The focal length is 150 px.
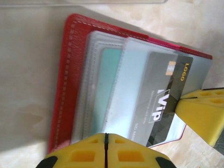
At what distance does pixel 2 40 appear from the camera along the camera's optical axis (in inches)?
2.58

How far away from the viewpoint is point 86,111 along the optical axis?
93 millimetres

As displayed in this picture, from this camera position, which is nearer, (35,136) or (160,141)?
(35,136)

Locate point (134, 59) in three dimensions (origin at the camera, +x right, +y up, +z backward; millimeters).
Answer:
(15, 16, -99)

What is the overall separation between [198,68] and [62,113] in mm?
133

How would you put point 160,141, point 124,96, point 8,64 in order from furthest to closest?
point 160,141 → point 124,96 → point 8,64

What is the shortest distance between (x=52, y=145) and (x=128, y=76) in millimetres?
66

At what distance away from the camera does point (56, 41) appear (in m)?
0.078

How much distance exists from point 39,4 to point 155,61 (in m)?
0.080

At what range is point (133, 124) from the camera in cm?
11.8

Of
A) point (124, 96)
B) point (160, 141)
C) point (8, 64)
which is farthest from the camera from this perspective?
point (160, 141)

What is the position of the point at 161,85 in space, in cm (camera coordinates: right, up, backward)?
(3.9, -0.1, -12.2)

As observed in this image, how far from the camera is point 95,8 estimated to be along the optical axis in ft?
0.276

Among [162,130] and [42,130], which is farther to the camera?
[162,130]

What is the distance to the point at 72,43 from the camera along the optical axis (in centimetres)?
7.8

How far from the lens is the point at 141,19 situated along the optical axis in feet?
0.340

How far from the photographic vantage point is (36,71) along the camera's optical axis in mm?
77

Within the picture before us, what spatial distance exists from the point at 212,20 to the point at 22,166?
199mm

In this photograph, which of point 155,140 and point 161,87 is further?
point 155,140

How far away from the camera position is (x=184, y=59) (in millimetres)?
130

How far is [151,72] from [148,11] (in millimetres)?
43

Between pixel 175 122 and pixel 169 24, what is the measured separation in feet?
0.315

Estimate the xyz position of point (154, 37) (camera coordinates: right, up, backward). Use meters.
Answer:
(0.032, 0.035, -0.116)
